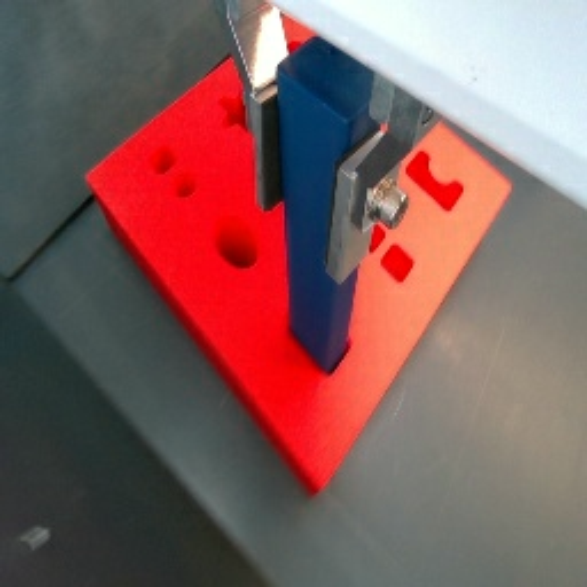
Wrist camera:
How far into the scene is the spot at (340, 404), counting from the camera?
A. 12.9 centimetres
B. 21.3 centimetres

B.

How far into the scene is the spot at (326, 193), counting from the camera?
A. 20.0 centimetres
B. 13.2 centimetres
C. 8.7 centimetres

B.

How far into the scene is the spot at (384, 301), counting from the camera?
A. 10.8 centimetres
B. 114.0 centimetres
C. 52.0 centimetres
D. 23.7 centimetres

D.

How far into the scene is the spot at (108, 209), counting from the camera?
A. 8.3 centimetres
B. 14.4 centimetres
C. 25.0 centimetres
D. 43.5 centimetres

C.

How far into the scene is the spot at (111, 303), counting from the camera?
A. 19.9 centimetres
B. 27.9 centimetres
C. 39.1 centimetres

B.

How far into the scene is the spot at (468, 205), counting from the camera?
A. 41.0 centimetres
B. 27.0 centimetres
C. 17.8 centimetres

B.

